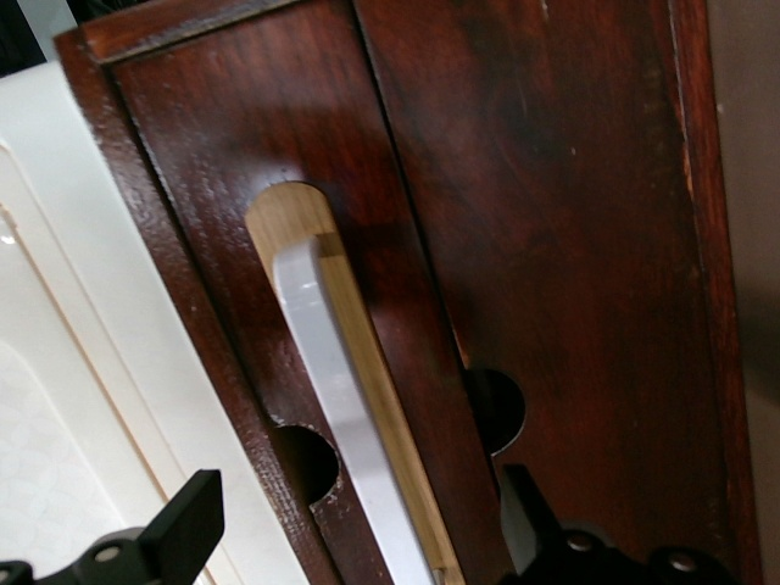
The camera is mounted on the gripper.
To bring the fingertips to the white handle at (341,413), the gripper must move 0.005 metres to the left, 0.017 metres up and 0.007 metres back.
